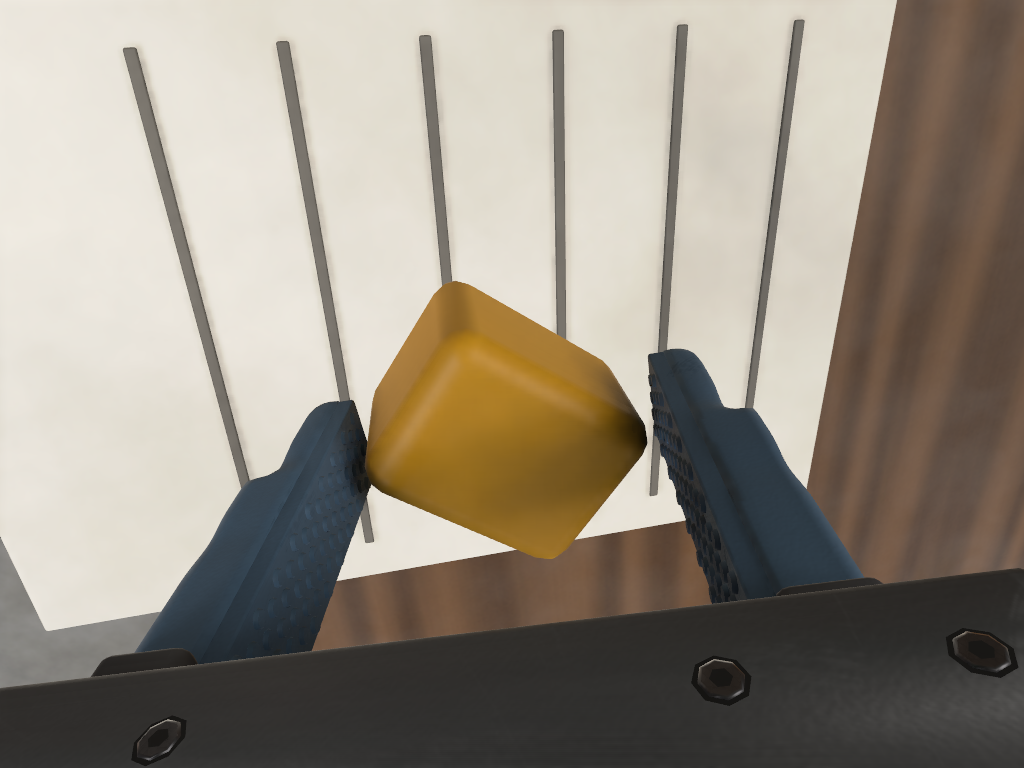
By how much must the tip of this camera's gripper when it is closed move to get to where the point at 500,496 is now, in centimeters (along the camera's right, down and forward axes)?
(-0.1, 1.6, -1.7)

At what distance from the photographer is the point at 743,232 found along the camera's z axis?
27.1 centimetres

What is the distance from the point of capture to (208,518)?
276 mm

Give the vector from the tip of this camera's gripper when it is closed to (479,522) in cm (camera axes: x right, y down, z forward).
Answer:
(-0.5, 2.2, -1.5)

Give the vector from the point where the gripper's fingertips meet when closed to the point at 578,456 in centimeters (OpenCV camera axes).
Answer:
(1.5, 0.8, -1.9)

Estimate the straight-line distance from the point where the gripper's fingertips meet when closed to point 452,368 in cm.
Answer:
3.4

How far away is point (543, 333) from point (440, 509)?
46mm

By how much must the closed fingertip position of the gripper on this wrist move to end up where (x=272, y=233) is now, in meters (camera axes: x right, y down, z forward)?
(-0.083, -0.060, 0.081)

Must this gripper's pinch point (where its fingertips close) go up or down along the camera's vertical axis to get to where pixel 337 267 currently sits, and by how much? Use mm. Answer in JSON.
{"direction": "up", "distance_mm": 50}

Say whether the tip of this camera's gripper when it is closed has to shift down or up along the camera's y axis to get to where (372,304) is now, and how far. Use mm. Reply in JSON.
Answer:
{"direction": "up", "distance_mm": 37}

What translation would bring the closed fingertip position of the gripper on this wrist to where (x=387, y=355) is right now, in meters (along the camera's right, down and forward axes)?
(-0.048, -0.018, 0.109)

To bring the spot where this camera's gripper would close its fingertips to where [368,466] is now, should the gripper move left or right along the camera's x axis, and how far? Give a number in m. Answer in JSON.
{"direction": "left", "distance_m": 0.027}

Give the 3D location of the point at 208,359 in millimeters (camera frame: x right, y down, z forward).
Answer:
(-113, -9, 246)

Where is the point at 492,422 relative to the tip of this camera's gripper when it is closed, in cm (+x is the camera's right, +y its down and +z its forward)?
(-0.2, 0.0, -2.5)

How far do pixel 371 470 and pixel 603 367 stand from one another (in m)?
0.060

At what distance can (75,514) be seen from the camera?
0.263 metres

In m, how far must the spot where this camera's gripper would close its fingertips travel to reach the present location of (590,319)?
0.130

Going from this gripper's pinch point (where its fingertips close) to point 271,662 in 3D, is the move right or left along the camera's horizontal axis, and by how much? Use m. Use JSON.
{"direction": "left", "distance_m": 0.023}

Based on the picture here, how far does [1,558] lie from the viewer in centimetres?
118.4

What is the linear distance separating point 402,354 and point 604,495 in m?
0.054
